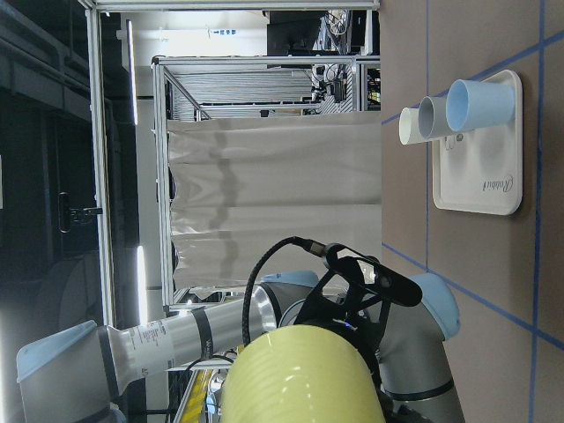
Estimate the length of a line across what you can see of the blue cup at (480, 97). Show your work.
Physical size: about 6.4 cm
Endpoints: (480, 82), (480, 127)
Size in the image = 127 - 82 = 45 px
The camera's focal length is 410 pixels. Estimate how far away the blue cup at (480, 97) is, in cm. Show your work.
Depth = focal length * physical size / size in the image = 410 * 6.4 / 45 = 58.3 cm
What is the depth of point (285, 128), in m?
1.91
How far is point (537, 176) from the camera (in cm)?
56.7
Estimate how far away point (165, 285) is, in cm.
196.4
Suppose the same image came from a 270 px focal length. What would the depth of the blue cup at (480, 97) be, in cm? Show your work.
Depth = focal length * physical size / size in the image = 270 * 6.4 / 45 = 38.4 cm
